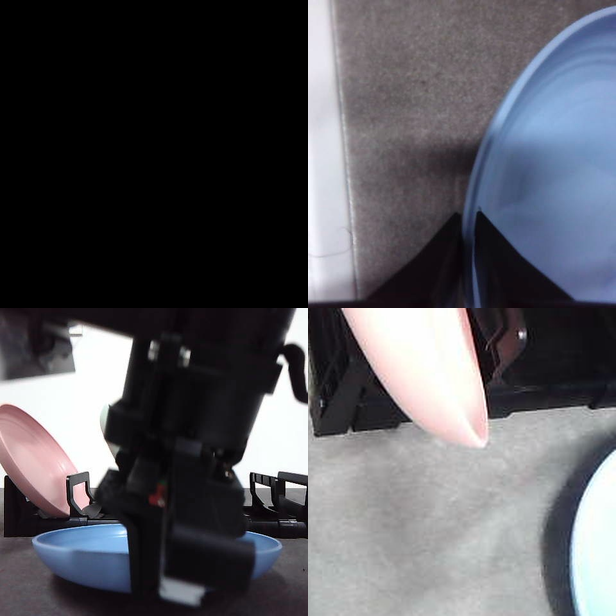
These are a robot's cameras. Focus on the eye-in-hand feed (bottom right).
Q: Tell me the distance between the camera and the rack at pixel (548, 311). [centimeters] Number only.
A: 37
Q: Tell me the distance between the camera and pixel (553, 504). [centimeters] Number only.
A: 35
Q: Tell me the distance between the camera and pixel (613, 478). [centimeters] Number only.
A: 36
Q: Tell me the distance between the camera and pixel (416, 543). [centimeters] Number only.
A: 31
